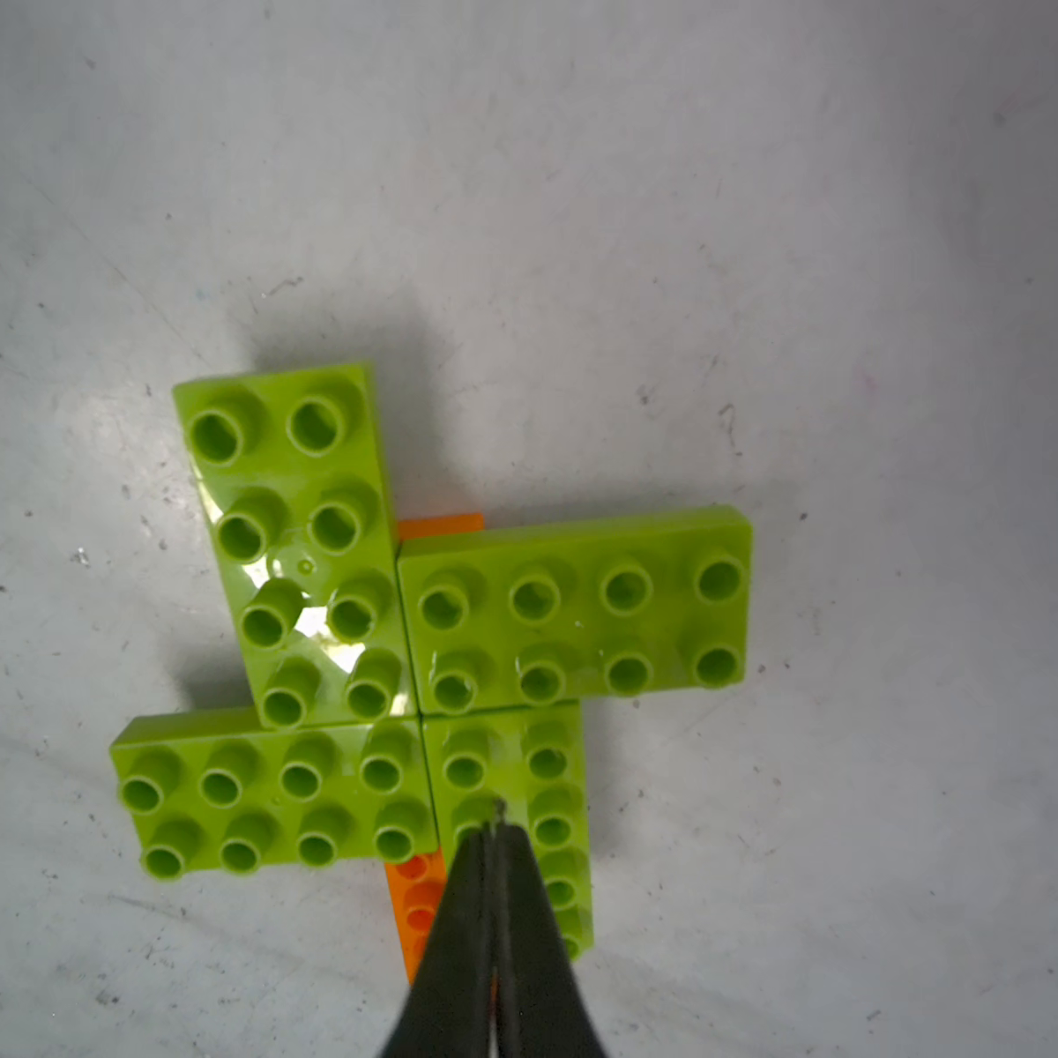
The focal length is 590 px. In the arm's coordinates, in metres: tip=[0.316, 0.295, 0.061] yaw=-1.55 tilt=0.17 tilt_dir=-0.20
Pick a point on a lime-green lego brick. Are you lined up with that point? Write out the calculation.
Lime-green lego brick: at (586, 607)
Where the gripper would land: (497, 764)
Gap right in the image ≈ 0.016 m
Gap up in the image ≈ 0.033 m
Image right, in the arm's axes = (cos(yaw), sin(yaw)) = (cos(-1.55), sin(-1.55)) = (0.021, -1.000)
Image up, in the arm's axes = (-sin(yaw), cos(yaw)) = (1.000, 0.021)
Move = gap right × image right + gap up × image up = 0.016 × (0.021, -1.000) + 0.033 × (1.000, 0.021) = (0.033, -0.015) m
Goal = tip + move = (0.316, 0.295) + (0.033, -0.015) = (0.349, 0.280) m
Distance to move = √(0.033² + (-0.015)²) = 0.036 m
Lined up (within 0.02 m)? 0.036 ≥ 0.02, so no
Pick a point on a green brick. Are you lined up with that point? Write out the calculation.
Green brick: at (280, 435)
Where the gripper would land: (497, 764)
Gap right in the image ≈ -0.036 m
Gap up in the image ≈ 0.062 m
Image right, in the arm's axes = (cos(yaw), sin(yaw)) = (cos(-1.55), sin(-1.55)) = (0.021, -1.000)
Image up, in the arm's axes = (-sin(yaw), cos(yaw)) = (1.000, 0.021)
Move = gap right × image right + gap up × image up = -0.036 × (0.021, -1.000) + 0.062 × (1.000, 0.021) = (0.061, 0.037) m
Goal = tip + move = (0.316, 0.295) + (0.061, 0.037) = (0.377, 0.332) m
Distance to move = √(0.061² + 0.037²) = 0.071 m
Lined up (within 0.02 m)? 0.071 ≥ 0.02, so no
